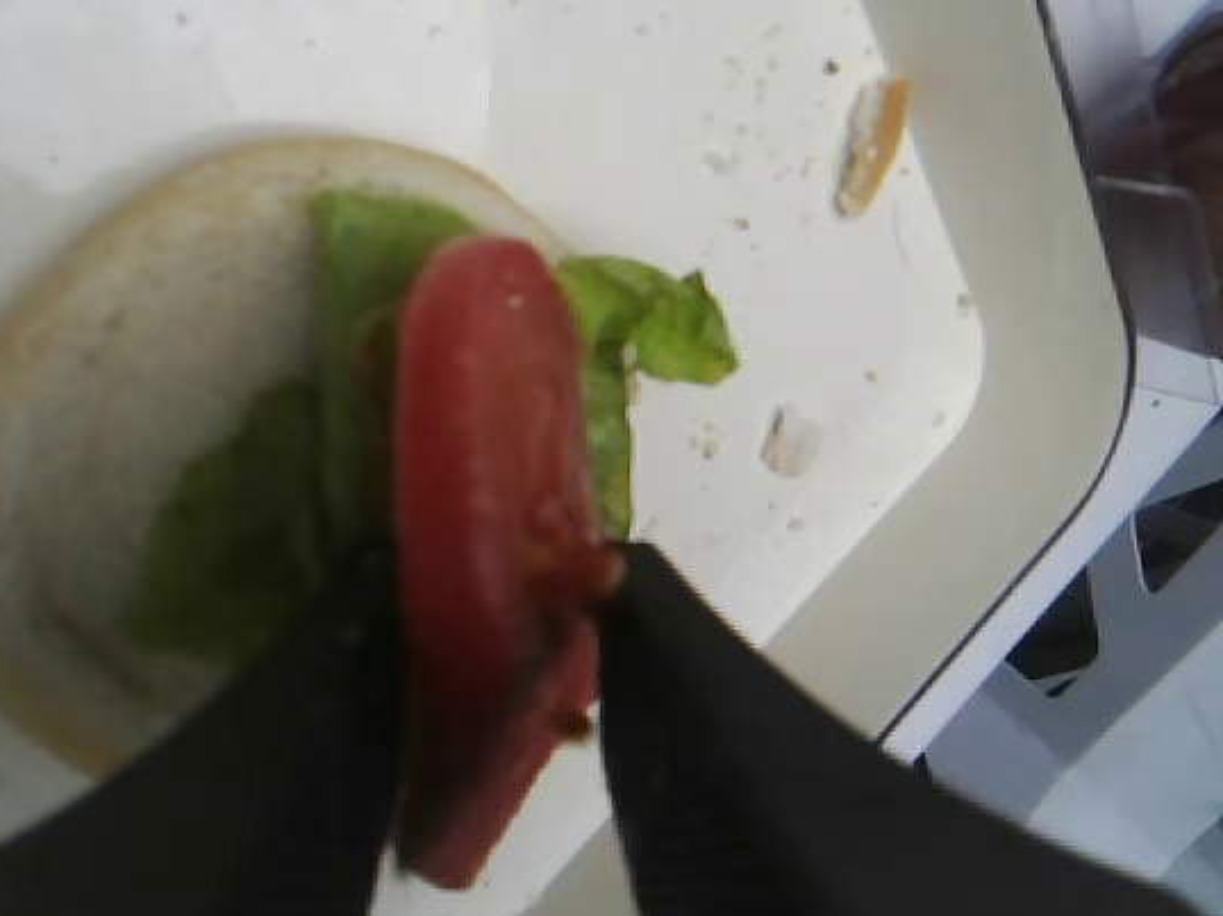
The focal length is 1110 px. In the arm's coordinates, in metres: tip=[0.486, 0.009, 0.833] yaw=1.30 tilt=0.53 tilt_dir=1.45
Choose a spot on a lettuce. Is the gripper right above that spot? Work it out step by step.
Lettuce: at (280, 533)
Spot straight below the gripper: (351, 491)
Error right in the picture ≈ -0.015 m
Error up in the picture ≈ 0.003 m
Picture right, in the arm's axes = (cos(yaw), sin(yaw)) = (cos(1.30), sin(1.30)) = (0.267, 0.964)
Picture up, in the arm's axes = (-sin(yaw), cos(yaw)) = (-0.964, 0.267)
Move = error right · picture right + error up · picture up = -0.015 · (0.267, 0.964) + 0.003 · (-0.964, 0.267) = (-0.007, -0.014) m
Goal = tip + move = (0.486, 0.009) + (-0.007, -0.014) = (0.479, -0.005) m
Distance to move = √((-0.007)² + (-0.014)²) = 0.016 m
Lined up (within 0.02 m)? 0.016 < 0.02, so yes
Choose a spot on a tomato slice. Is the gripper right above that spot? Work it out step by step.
Tomato slice: at (492, 533)
Spot straight below the gripper: (351, 491)
Error right in the picture ≈ -0.009 m, after correcting for the viewing angle (in raw pixels, the point is right of the landing spot)
Error up in the picture ≈ 0.019 m, after correcting for the viewing angle (in raw pixels, the point is below the landing spot)
Picture right, in the arm's axes = (cos(yaw), sin(yaw)) = (cos(1.30), sin(1.30)) = (0.267, 0.964)
Picture up, in the arm's axes = (-sin(yaw), cos(yaw)) = (-0.964, 0.267)
Move = error right · picture right + error up · picture up = -0.009 · (0.267, 0.964) + 0.019 · (-0.964, 0.267) = (-0.021, -0.004) m
Goal = tip + move = (0.486, 0.009) + (-0.021, -0.004) = (0.465, 0.005) m
Distance to move = √((-0.021)² + (-0.004)²) = 0.021 m
Lined up (within 0.02 m)? 0.021 ≥ 0.02, so no
